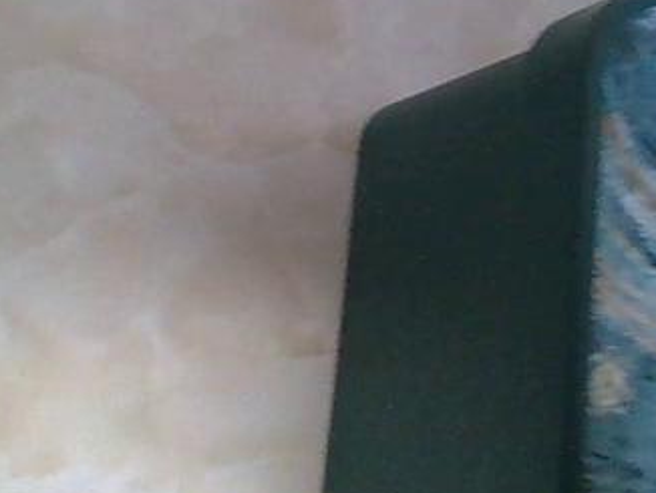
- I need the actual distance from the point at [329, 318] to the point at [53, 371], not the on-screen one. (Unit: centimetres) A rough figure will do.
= 6
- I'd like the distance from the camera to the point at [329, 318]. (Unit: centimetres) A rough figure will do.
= 17
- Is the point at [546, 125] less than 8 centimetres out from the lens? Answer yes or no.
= No
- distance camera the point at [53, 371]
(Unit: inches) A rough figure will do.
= 6
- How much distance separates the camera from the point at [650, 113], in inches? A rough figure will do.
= 4
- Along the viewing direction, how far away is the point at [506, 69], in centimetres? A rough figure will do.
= 13
